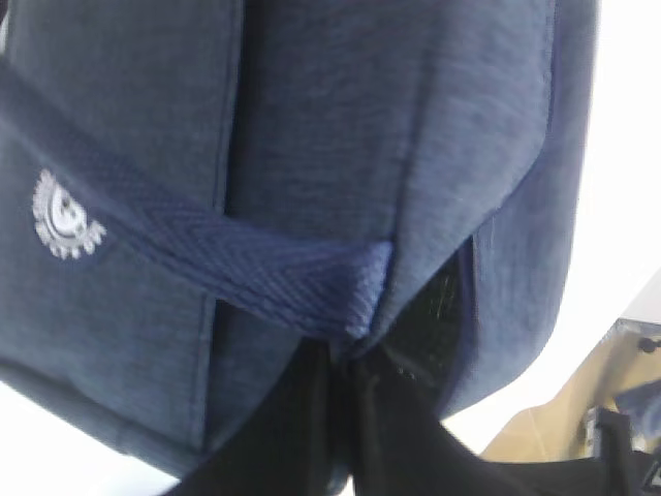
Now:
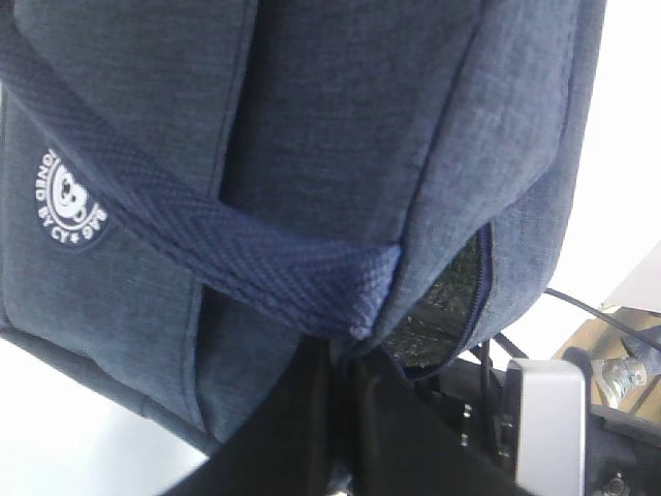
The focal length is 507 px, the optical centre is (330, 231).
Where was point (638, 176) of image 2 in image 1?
[646, 192]
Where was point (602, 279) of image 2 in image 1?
[612, 301]
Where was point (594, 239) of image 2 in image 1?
[603, 260]
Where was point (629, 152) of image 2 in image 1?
[636, 169]
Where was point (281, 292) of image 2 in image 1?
moved
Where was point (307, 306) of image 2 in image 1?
moved
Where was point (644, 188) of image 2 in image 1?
[652, 205]
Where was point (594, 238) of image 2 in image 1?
[603, 259]
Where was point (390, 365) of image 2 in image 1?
on the gripper
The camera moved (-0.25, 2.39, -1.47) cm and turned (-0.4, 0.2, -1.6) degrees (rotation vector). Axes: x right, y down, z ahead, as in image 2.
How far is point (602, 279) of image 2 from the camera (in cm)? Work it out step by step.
In image 1: (612, 301)
Lens distortion: small
Corrected for the turn = (612, 301) rotated by (0.4, -0.2, 1.6) degrees = (607, 305)
Parallax in y = 305 - 279 = 26 px
Pixels from centre = 305 - 231 = 74 px
Depth = (focal length * move down - pixels from centre * move ahead) / parallax = (507 * 2.39 - 74 * (-1.47)) / 26 = (1211.73 - (-108.78)) / 26 = 1320.51 / 26 = 50.8 cm
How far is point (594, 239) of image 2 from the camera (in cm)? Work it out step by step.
In image 1: (603, 260)
Lens distortion: small
Corrected for the turn = (603, 260) rotated by (0.4, -0.2, 1.6) degrees = (600, 264)
Parallax in y = 264 - 239 = 25 px
Pixels from centre = 264 - 231 = 33 px
Depth = (focal length * move down - pixels from centre * move ahead) / parallax = (507 * 2.39 - 33 * (-1.47)) / 25 = (1211.73 - (-48.51)) / 25 = 1260.24 / 25 = 50.4 cm
